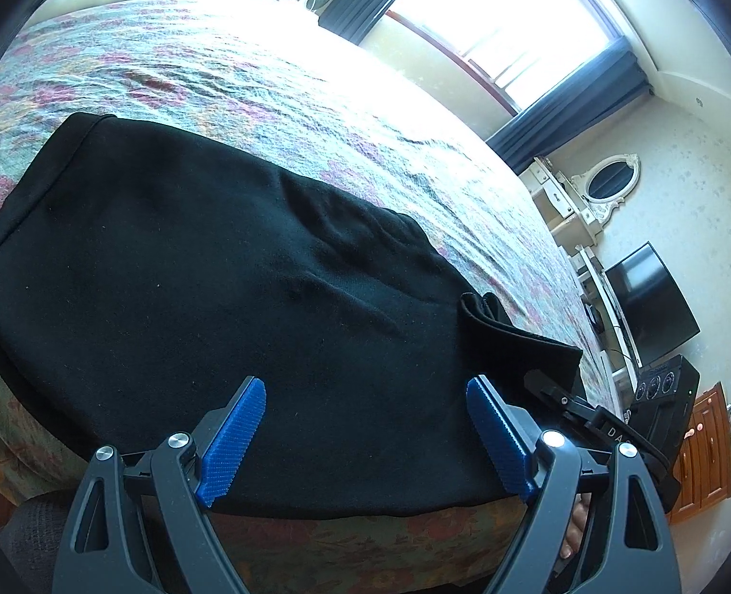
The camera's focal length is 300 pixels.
The estimated depth of point column 308, row 467 from the camera is 11.9 cm.
The estimated depth of point column 316, row 210 from the camera is 19.6 cm.
The estimated depth of point column 295, row 230 from the camera is 18.0 cm.
The estimated depth of point column 480, row 476 from the camera is 18.1 cm.
The estimated depth of point column 431, row 126 from the camera is 75.0 cm.
The estimated depth of point column 462, row 206 from the camera is 49.9 cm.
The photo places point column 279, row 495 at a depth of 10.4 cm.
